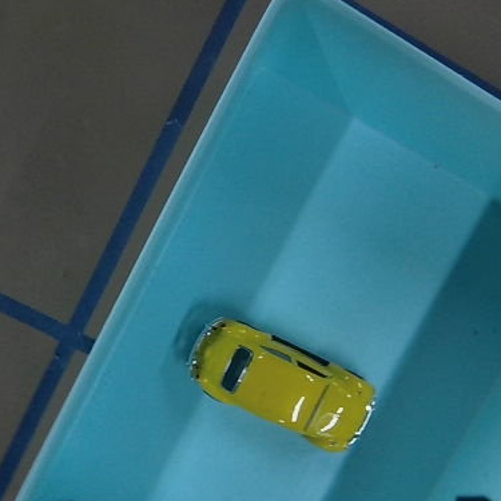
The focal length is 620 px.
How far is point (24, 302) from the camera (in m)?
0.36
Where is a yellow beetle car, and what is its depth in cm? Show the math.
Location: (243, 366)
Opposite edges: (195, 345), (367, 423)
Span in pixels = √((367 − 195)² + (423 − 345)²) = 189 px
Actual span ≈ 11.0 cm
Depth = focal length × actual span / span in pixels = 620 × 11.0 / 189 = 36.1 cm
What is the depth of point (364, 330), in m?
0.37
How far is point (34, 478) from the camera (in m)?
0.27
